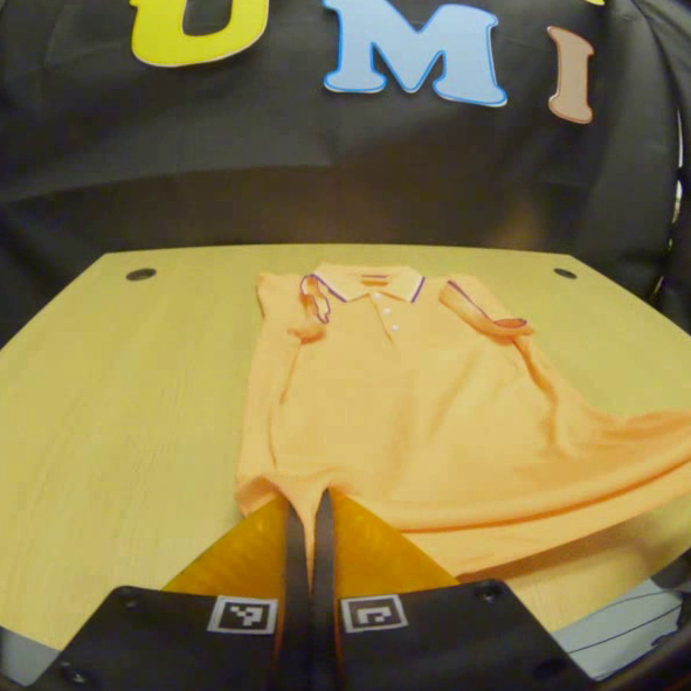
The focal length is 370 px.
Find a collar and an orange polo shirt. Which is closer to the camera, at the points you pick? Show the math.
Collar: pixel (340, 277), depth ~ 58.7 cm
Orange polo shirt: pixel (414, 412), depth ~ 32.5 cm
Compare the depths: 32.5 < 58.7
Closer: orange polo shirt
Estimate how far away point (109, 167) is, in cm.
65.7
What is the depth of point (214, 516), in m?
0.232
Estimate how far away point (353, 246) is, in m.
0.753
